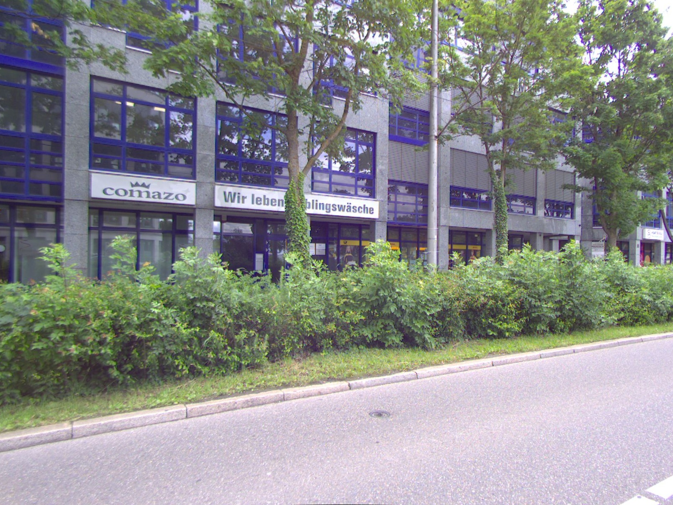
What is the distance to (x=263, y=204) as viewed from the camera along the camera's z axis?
1530 centimetres

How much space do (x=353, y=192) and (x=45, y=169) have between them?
35.1ft

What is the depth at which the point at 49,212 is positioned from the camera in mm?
14886

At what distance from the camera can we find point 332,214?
671 inches

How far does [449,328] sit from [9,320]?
241 inches

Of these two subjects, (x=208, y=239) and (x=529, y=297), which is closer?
(x=529, y=297)

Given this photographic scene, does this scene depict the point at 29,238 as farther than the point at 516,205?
No

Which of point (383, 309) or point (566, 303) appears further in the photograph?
point (566, 303)

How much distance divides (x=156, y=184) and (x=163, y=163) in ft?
2.67

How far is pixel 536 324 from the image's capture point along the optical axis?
7938 millimetres

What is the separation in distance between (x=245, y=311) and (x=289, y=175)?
6.76 m

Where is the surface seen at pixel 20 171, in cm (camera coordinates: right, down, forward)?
(-929, -230, 1241)

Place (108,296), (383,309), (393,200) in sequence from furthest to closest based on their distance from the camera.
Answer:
(393,200)
(383,309)
(108,296)

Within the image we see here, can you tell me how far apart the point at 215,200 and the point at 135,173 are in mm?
2564

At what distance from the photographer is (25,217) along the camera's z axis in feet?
47.6

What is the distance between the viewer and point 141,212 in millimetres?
16247

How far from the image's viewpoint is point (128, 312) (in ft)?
14.5

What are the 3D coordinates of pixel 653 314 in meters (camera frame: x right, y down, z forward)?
(8.08, 1.52, 10.38)

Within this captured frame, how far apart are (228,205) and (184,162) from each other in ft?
6.55

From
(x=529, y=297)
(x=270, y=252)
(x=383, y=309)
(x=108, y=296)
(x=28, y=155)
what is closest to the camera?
(x=108, y=296)

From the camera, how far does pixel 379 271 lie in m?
6.35

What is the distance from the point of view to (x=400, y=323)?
6449 millimetres

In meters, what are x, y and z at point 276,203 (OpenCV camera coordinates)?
(-2.22, -1.75, 15.55)
